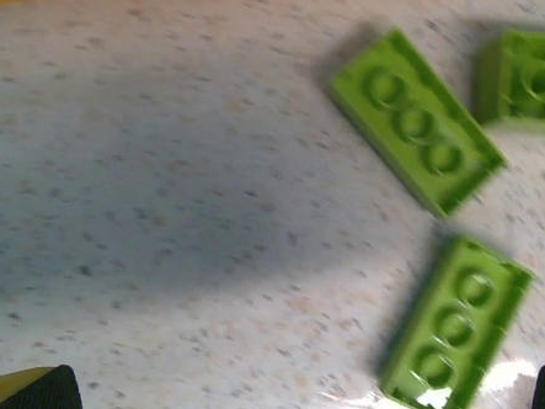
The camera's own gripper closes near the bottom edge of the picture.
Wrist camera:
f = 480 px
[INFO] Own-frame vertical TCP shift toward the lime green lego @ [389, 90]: up
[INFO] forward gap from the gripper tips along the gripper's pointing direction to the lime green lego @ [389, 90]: 11 centimetres
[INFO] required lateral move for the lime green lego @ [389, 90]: right
